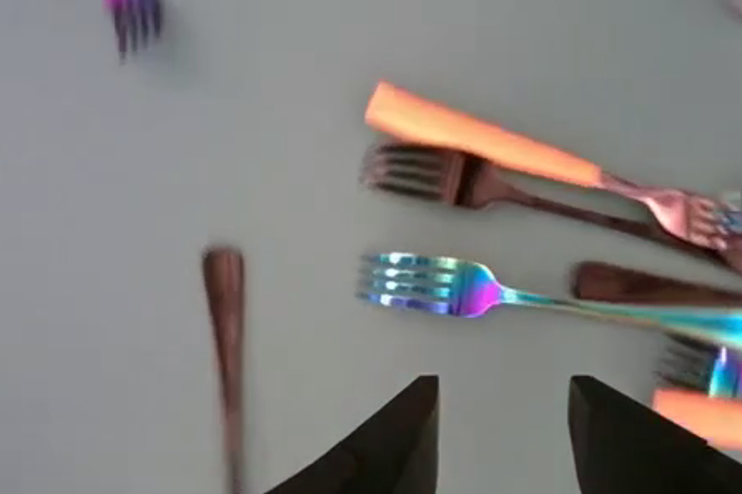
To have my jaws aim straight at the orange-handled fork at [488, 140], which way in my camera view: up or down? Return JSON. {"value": "up"}
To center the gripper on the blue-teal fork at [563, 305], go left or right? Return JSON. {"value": "right"}
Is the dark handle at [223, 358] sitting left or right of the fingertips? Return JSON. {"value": "left"}
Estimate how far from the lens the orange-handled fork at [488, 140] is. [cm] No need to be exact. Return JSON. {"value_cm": 24}
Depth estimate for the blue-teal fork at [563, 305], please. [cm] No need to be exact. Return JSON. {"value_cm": 25}
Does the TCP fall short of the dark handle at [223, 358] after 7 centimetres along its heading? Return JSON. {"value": true}
